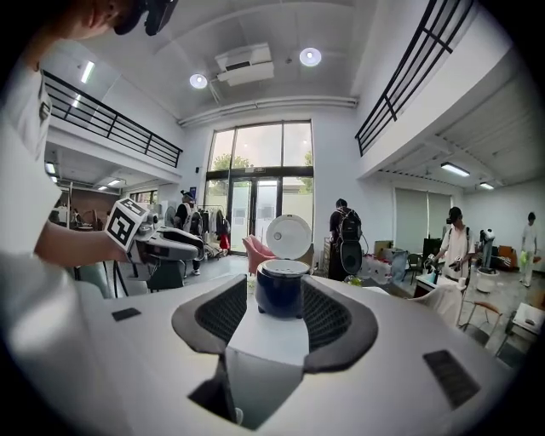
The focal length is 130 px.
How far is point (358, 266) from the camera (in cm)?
152.6
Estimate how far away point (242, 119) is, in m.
3.87
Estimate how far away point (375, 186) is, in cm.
293.7
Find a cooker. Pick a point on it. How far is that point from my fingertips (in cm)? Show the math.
Where the fingertips would meet: at (265, 274), depth ≈ 10.7 cm
Cooker: at (282, 289), depth ≈ 48.1 cm
Forward = object depth - fingertip depth = 48.1 - 10.7 = 37.4 cm
Right of the fingertips ≈ 4.4 cm
Down from the fingertips ≈ 25.8 cm
Total distance = sqrt(forward^2 + right^2 + down^2) = sqrt(37.4^2 + 4.4^2 + 25.8^2) = 45.6 cm
